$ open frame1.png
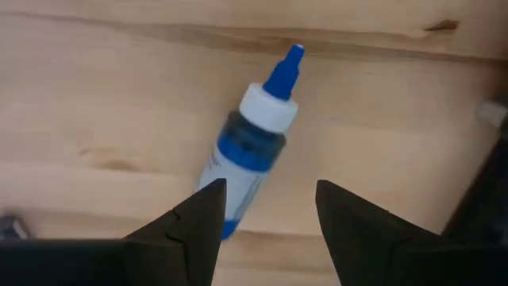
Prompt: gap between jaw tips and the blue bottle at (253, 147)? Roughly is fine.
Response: 3 centimetres.

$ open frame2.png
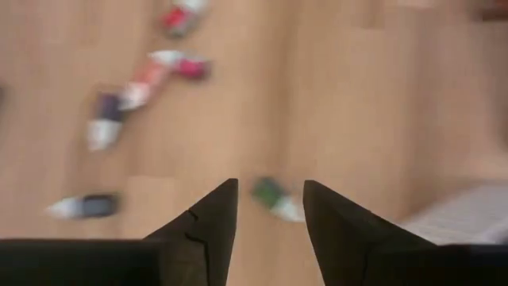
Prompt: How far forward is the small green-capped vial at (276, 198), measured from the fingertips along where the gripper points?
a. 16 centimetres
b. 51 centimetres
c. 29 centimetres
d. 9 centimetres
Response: d. 9 centimetres

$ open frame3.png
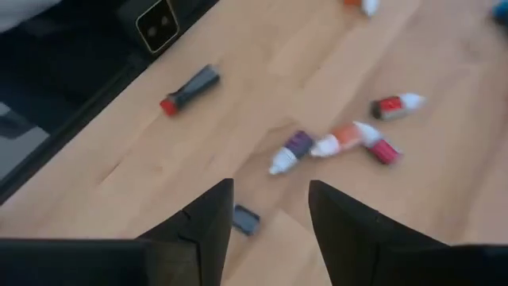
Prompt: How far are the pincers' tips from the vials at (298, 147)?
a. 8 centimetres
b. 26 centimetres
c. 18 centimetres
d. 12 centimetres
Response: d. 12 centimetres

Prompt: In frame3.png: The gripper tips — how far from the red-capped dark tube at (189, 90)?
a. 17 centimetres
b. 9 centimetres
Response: a. 17 centimetres

